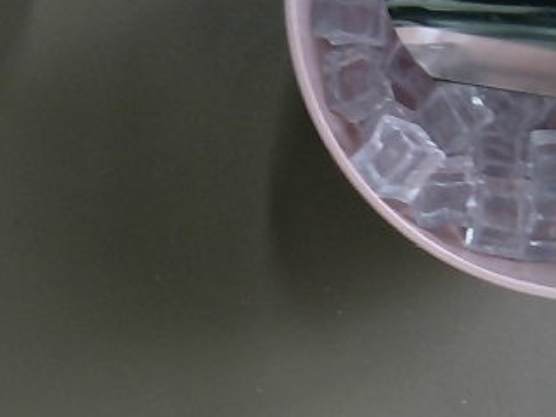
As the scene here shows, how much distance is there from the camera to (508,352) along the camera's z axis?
1.144 ft

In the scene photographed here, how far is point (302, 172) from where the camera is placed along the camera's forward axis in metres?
0.360

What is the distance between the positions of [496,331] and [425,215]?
0.259ft

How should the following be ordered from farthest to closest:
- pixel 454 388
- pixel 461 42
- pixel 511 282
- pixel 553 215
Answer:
pixel 454 388 > pixel 553 215 > pixel 461 42 > pixel 511 282

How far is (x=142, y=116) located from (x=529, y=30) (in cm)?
17.3

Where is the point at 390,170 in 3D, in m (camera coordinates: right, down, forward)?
(0.041, -0.014, 0.292)

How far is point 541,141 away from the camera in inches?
11.92

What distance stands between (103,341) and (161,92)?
11.4 centimetres

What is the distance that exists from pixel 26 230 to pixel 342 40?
16.3cm

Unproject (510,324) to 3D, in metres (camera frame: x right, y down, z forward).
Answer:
(0.103, 0.051, 0.350)

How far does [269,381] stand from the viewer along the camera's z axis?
1.147 ft

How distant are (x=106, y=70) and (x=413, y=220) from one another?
0.157 m

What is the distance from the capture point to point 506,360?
0.348m

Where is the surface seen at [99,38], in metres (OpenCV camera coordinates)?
(-0.080, -0.076, 0.369)

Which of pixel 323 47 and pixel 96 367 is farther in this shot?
pixel 96 367

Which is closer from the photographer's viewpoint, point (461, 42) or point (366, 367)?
point (461, 42)

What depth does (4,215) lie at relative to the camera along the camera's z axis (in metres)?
0.360

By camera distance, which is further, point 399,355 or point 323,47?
point 399,355

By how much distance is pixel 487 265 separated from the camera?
0.285 m

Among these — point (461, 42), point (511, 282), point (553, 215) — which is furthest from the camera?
point (553, 215)

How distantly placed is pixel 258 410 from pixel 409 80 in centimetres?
15.6

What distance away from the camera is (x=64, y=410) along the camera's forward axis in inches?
13.77

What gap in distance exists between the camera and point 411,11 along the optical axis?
28.1cm
